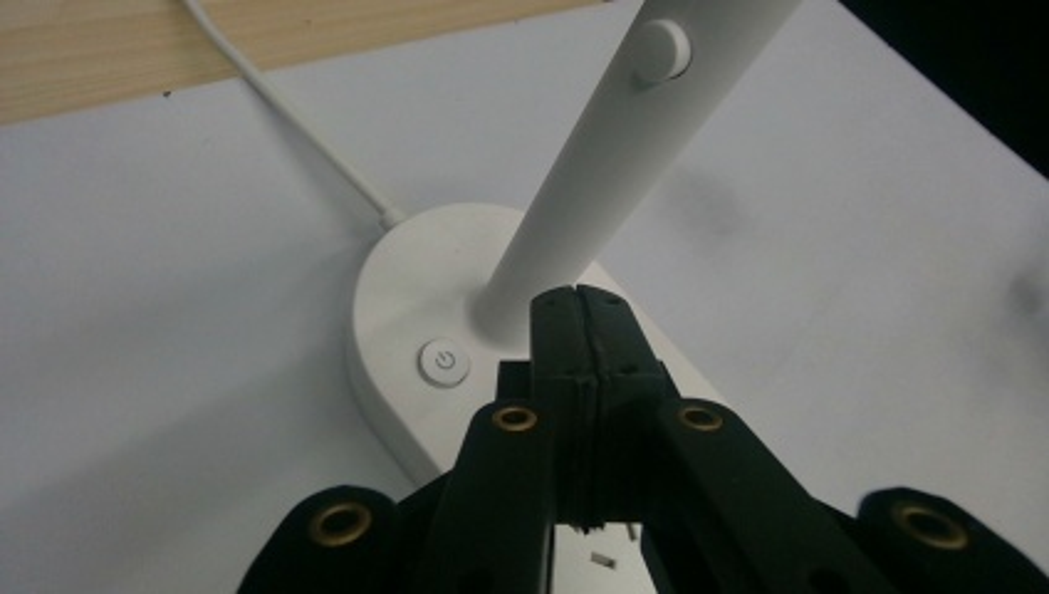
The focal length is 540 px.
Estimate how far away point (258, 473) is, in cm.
16.5
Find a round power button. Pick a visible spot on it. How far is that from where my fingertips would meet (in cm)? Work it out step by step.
Where the fingertips would meet: at (570, 332), depth ~ 11.4 cm
Round power button: at (444, 365), depth ~ 16.7 cm
Ahead = object depth - fingertip depth = 16.7 - 11.4 = 5.3 cm
Right of the fingertips ~ -3.5 cm
Down from the fingertips ~ 1.4 cm
Distance = sqrt(ahead**2 + right**2 + down**2) = sqrt(5.3**2 + (-3.5)**2 + 1.4**2) = 6.5 cm
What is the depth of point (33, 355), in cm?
16.0
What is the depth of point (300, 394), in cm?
18.0
